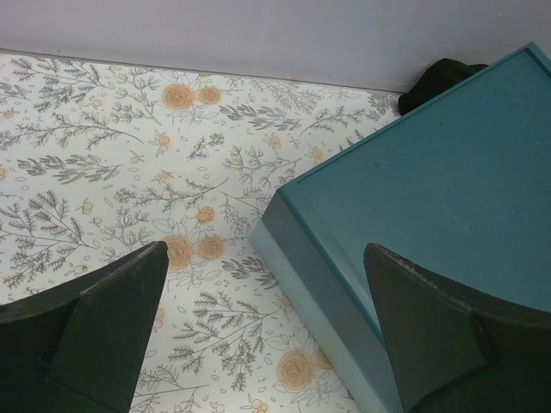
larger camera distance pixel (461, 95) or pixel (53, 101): Pixel (53, 101).
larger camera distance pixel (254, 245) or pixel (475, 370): Pixel (254, 245).
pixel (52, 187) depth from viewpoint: 36.9 cm.
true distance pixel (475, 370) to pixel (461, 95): 30.3 cm.
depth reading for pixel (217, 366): 34.4 cm.
